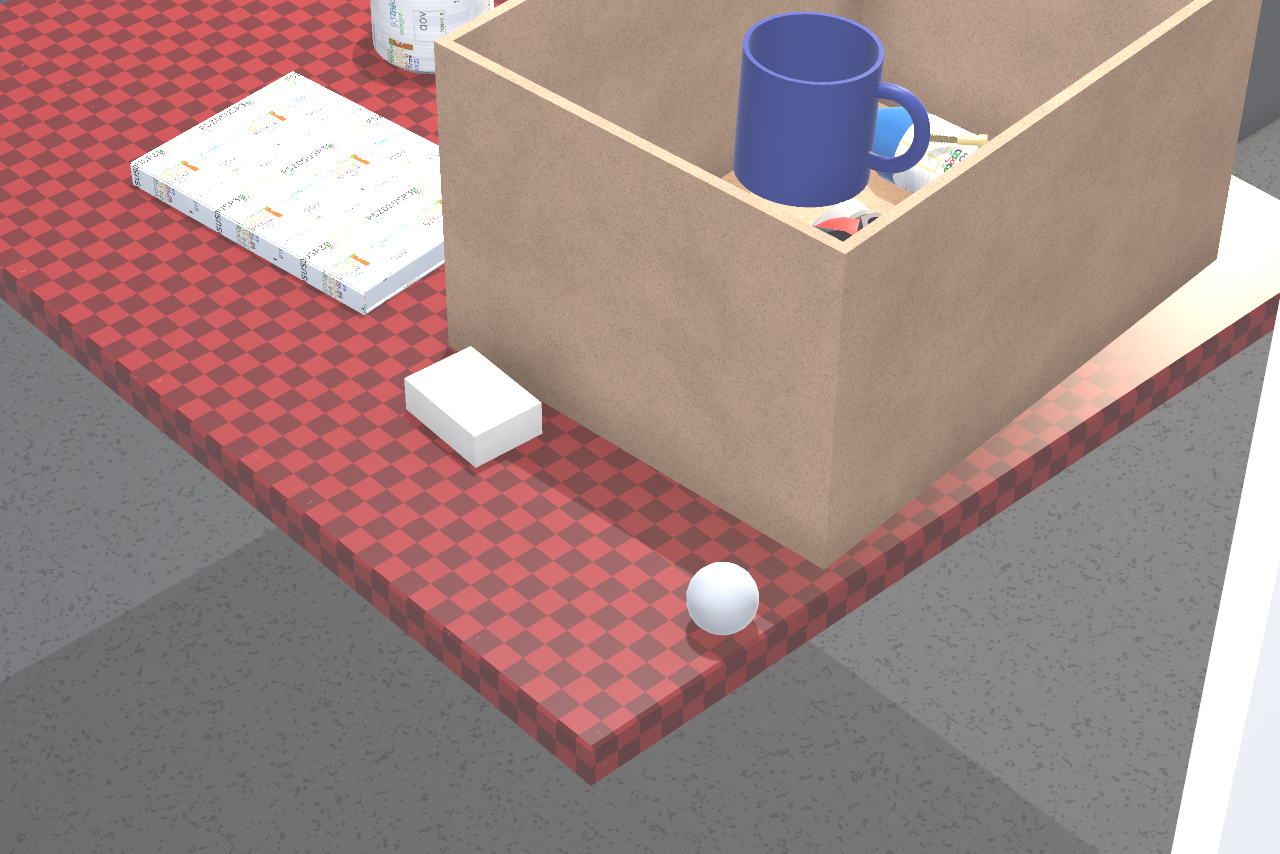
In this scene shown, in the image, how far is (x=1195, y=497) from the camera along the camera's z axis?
2.672 meters

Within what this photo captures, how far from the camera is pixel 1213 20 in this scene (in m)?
1.602

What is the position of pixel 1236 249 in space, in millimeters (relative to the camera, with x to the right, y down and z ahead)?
(387, -115, 1773)

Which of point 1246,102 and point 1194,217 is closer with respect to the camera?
point 1194,217

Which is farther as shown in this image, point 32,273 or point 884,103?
point 884,103

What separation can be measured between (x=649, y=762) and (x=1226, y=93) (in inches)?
37.57

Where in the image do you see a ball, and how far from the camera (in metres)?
(722, 598), 1.470 metres

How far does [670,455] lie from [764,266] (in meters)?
0.180

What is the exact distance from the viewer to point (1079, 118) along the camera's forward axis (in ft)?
5.011

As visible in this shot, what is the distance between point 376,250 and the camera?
5.700 ft

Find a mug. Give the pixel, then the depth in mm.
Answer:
(815,120), 1604 mm

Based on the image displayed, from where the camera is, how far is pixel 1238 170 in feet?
10.182

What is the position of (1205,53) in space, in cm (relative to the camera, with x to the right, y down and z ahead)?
(33.4, -22.1, 161.4)

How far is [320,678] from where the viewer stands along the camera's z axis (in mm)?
2475

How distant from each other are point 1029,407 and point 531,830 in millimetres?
842

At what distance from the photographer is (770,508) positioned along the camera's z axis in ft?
5.065

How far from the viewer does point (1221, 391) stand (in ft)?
9.181

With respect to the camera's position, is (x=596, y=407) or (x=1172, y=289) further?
(x=1172, y=289)

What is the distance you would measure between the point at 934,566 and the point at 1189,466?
30.3cm
